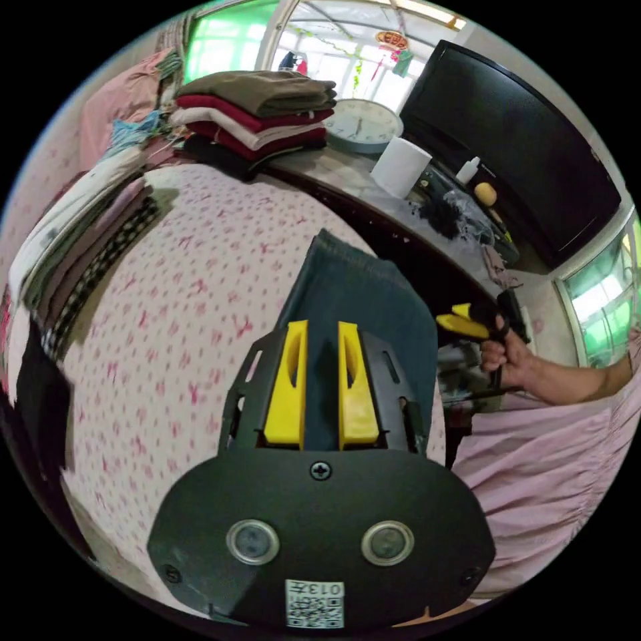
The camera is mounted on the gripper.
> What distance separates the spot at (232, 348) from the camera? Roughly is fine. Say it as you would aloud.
Eighteen centimetres.
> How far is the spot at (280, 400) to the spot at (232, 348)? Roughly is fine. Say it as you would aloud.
Thirteen centimetres.
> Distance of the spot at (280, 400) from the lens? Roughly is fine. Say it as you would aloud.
Seven centimetres.
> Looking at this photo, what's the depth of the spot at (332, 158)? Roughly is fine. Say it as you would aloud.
Thirty-seven centimetres.
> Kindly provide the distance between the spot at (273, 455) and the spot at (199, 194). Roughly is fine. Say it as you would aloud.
Forty-one centimetres.
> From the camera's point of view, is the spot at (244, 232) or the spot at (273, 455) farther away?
The spot at (244, 232).
